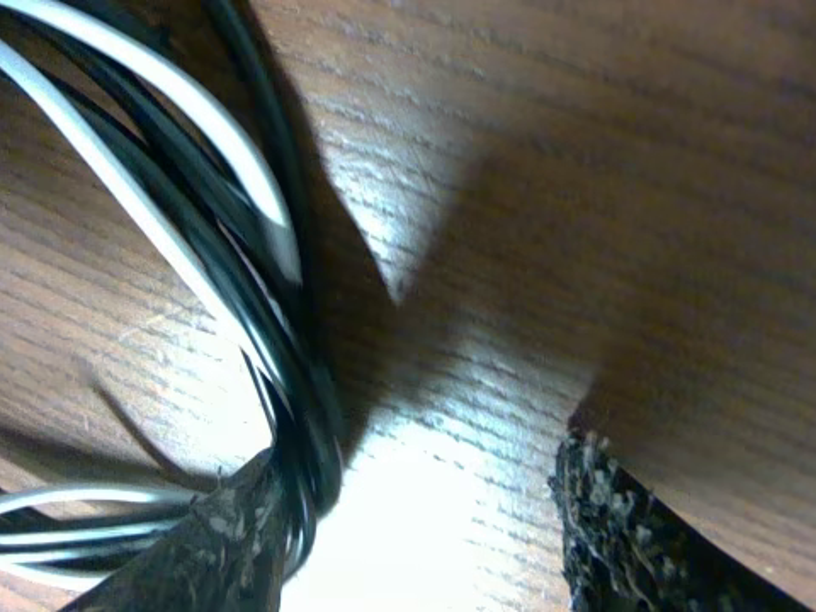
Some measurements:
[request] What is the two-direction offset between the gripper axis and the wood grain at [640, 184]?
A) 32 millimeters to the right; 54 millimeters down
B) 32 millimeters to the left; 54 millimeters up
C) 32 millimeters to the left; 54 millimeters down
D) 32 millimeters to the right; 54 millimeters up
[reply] D) 32 millimeters to the right; 54 millimeters up
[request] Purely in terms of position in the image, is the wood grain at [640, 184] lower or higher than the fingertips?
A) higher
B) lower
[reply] A) higher
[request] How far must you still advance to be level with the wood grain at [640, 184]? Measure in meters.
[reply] 0.006 meters.
